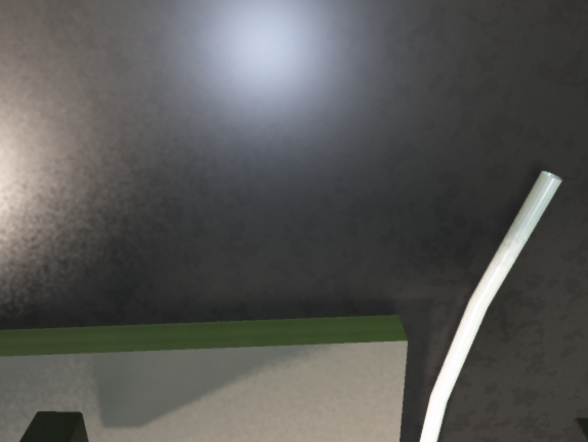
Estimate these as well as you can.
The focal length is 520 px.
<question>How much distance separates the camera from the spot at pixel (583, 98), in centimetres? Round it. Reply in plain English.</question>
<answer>The camera sees the spot at pixel (583, 98) at a depth of 10 centimetres.</answer>
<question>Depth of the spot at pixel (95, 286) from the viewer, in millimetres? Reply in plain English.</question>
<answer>The spot at pixel (95, 286) is at a depth of 113 millimetres.</answer>
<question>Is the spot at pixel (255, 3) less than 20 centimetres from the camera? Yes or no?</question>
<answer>Yes.</answer>
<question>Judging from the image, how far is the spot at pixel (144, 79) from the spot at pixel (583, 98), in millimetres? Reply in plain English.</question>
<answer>The distance from the spot at pixel (144, 79) to the spot at pixel (583, 98) is 82 millimetres.</answer>
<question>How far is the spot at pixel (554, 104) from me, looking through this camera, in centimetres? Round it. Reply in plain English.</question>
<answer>The spot at pixel (554, 104) is at a depth of 10 centimetres.</answer>
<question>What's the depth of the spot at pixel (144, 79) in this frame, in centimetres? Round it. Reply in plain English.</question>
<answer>Measured from the camera, the spot at pixel (144, 79) is 9 centimetres away.</answer>
